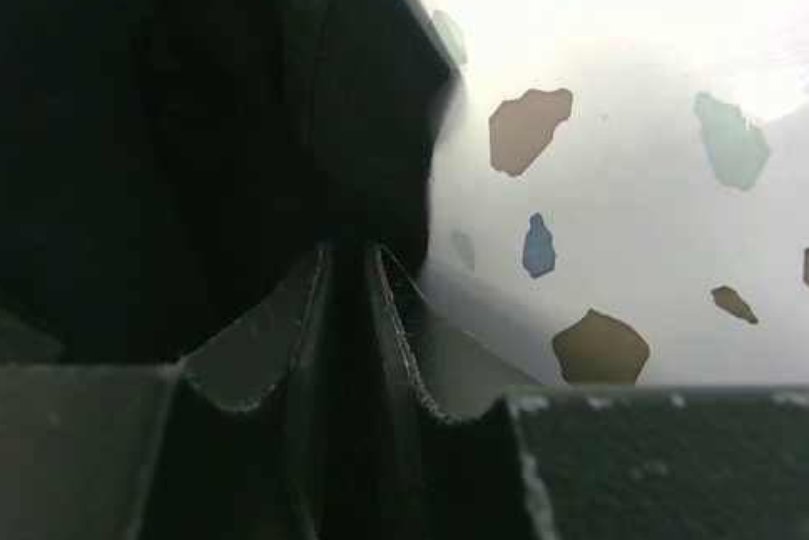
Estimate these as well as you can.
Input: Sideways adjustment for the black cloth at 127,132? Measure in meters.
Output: left by 0.042
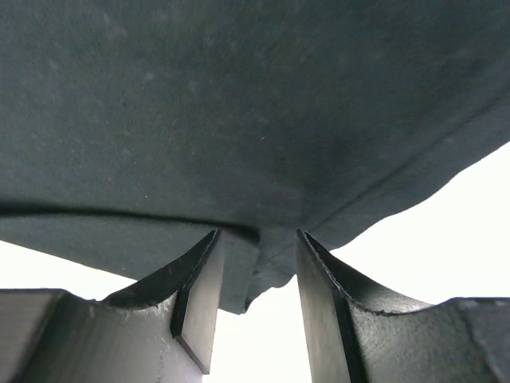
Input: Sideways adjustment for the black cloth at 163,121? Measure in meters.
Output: left by 0.038
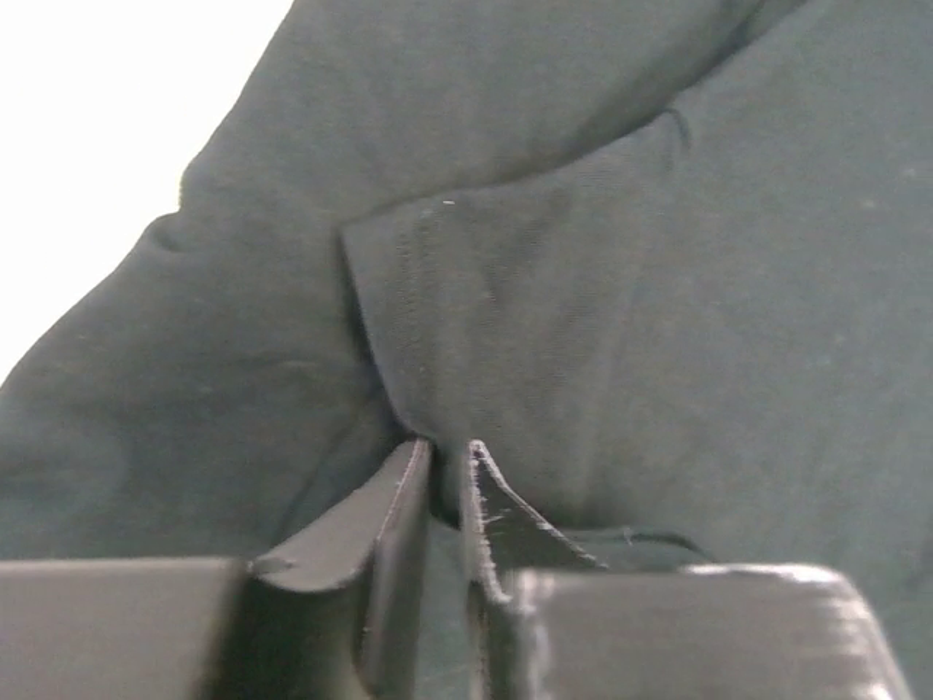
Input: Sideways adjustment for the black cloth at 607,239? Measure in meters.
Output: right by 0.048
